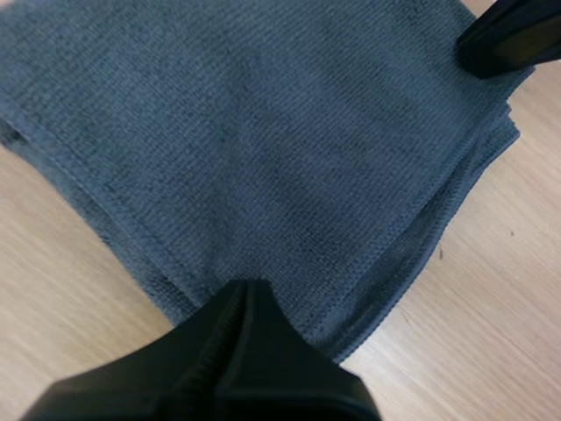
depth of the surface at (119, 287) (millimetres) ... 136
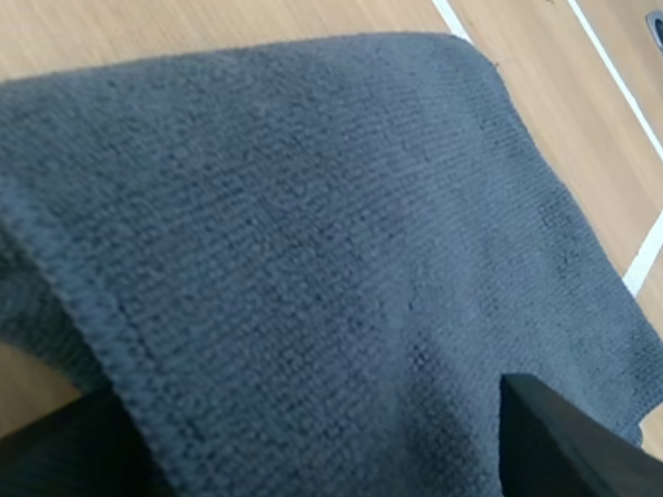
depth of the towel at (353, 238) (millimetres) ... 123
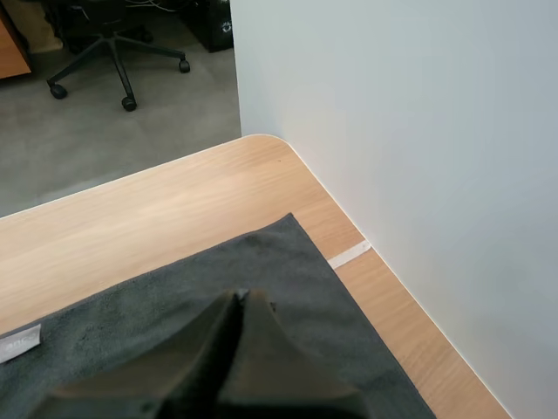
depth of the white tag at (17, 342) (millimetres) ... 290
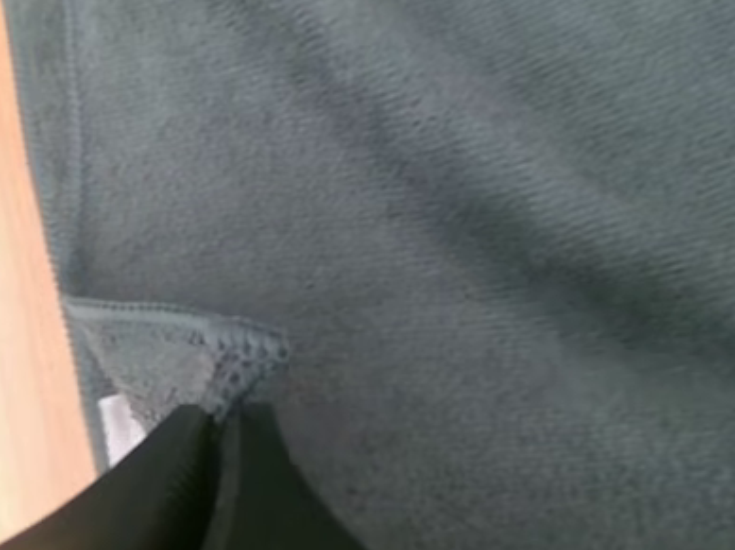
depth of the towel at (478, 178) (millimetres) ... 199
